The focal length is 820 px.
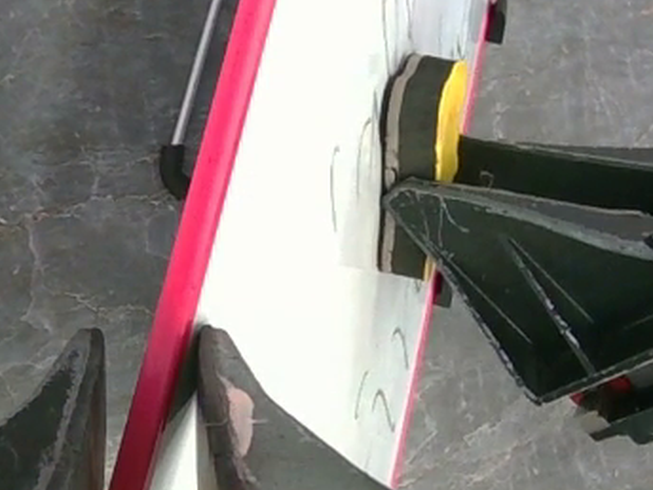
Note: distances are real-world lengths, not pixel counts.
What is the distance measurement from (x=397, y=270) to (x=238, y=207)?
0.159 m

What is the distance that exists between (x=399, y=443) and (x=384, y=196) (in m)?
0.163

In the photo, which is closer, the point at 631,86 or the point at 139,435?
the point at 139,435

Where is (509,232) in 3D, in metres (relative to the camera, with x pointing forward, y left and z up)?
(0.257, -0.052, 0.004)

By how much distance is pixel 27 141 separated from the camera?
332 millimetres

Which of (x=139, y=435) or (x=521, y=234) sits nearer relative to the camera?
(x=139, y=435)

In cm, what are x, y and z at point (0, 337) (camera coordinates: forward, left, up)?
(32.0, 13.3, -3.8)

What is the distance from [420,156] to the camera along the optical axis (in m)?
0.263

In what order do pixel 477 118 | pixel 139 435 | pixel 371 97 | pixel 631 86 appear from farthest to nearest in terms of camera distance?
pixel 631 86
pixel 477 118
pixel 371 97
pixel 139 435

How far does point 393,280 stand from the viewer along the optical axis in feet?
1.055

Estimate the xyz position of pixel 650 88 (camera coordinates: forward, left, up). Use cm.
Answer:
(60.1, -21.1, 10.5)

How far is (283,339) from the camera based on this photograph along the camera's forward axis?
0.192 meters

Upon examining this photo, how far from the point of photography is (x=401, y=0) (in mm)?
257

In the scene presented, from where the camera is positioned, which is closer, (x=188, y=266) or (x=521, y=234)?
(x=188, y=266)

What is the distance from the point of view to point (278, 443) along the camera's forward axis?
94 mm

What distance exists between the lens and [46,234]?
33.5cm

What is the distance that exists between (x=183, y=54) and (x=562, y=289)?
20.9 centimetres

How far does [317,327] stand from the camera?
221mm

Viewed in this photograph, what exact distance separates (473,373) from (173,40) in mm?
248

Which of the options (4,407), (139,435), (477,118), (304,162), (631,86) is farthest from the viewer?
(631,86)

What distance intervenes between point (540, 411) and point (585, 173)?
0.270 m

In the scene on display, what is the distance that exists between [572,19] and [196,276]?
0.476 metres

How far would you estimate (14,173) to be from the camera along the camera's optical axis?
0.328 meters
